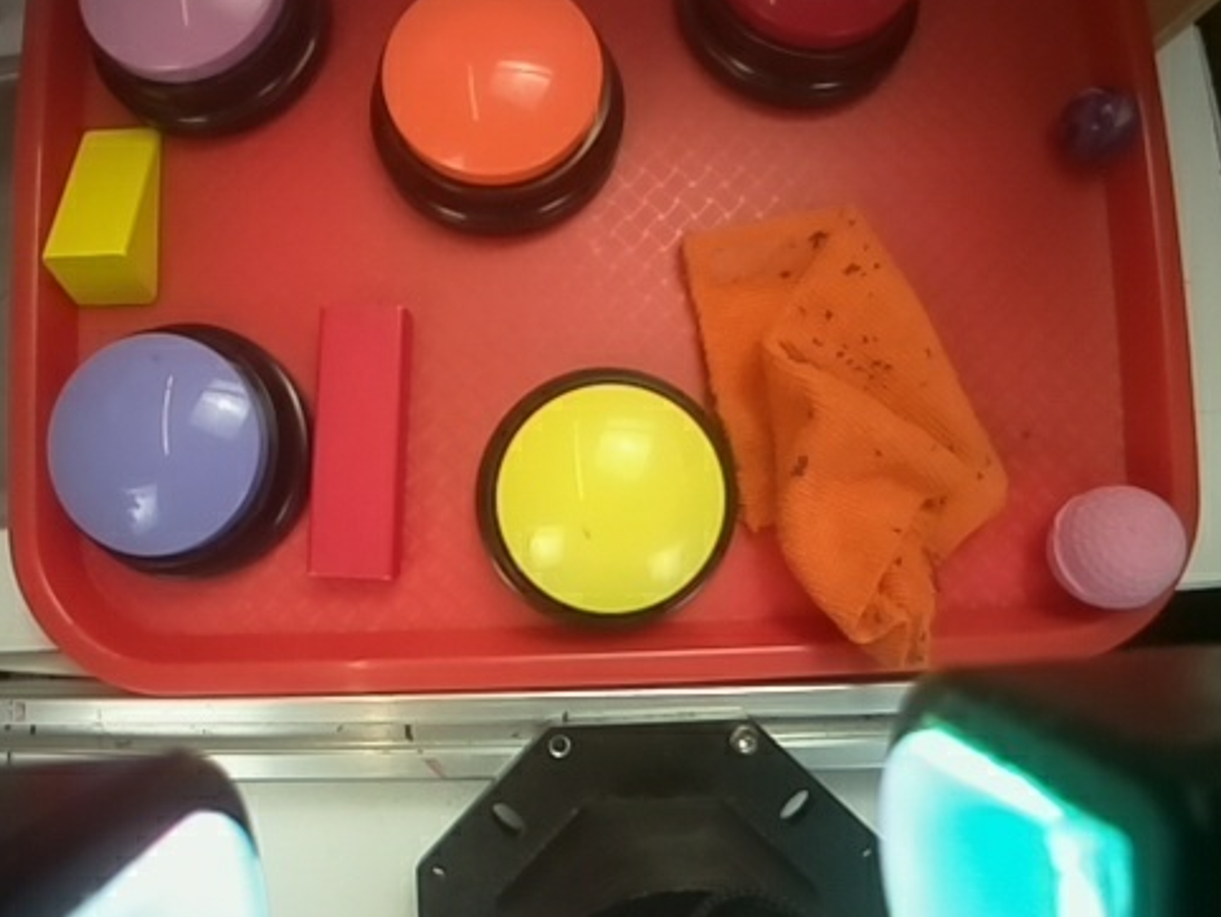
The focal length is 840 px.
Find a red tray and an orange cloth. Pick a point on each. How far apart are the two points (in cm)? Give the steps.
Red tray: at (1042, 264), depth ≈ 29.4 cm
Orange cloth: at (867, 464), depth ≈ 25.3 cm
Offset across the image ≈ 10.8 cm
Depth offset = 29.4 − 25.3 = 4.1 cm
Total distance = √(offset across the image² + depth offset²) = √(10.8² + 4.1²) = 11.6 cm
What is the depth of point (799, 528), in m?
0.26
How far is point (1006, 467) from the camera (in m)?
0.29
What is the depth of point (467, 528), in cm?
28.3
